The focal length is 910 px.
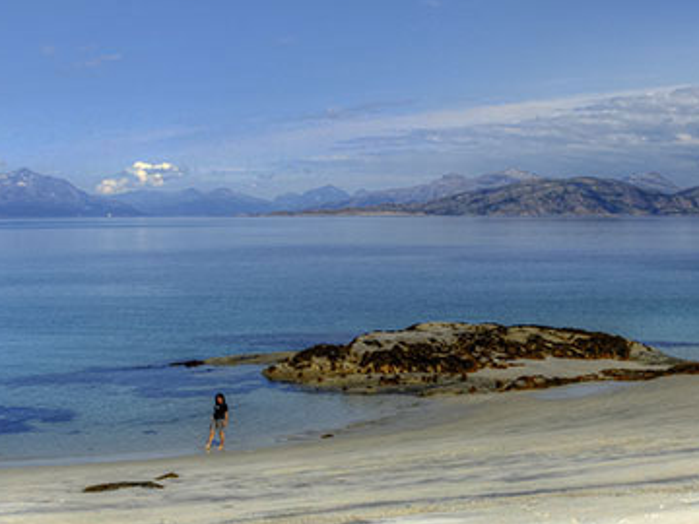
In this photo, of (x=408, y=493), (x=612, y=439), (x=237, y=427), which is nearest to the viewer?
(x=408, y=493)

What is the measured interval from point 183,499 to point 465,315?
1600 inches

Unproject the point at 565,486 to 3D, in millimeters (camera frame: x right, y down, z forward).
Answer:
(4062, 4213, 16783)

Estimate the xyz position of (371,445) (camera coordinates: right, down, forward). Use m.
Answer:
(0.61, 4.92, 24.25)

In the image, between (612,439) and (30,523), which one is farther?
(612,439)

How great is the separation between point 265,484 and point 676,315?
43.4m

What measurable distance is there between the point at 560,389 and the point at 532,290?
4350 cm

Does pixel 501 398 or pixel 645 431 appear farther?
pixel 501 398

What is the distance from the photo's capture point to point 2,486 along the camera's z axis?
2055cm

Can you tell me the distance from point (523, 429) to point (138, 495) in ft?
35.8

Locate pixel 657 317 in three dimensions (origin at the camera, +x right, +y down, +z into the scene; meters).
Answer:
(19.11, 3.46, 55.65)

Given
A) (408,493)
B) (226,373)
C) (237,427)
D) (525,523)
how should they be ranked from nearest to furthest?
(525,523)
(408,493)
(237,427)
(226,373)

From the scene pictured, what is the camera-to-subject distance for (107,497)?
18.6 metres

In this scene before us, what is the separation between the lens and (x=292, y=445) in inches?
1011

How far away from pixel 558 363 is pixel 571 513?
22256 millimetres

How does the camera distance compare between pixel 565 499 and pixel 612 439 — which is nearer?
pixel 565 499

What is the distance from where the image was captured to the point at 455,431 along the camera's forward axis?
25631 millimetres

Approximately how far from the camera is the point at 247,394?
33.3 m

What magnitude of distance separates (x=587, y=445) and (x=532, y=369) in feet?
44.9

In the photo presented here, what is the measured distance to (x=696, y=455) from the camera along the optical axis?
61.2 feet

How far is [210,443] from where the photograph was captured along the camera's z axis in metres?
25.7

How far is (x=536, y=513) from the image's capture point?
567 inches

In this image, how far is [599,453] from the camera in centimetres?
2016
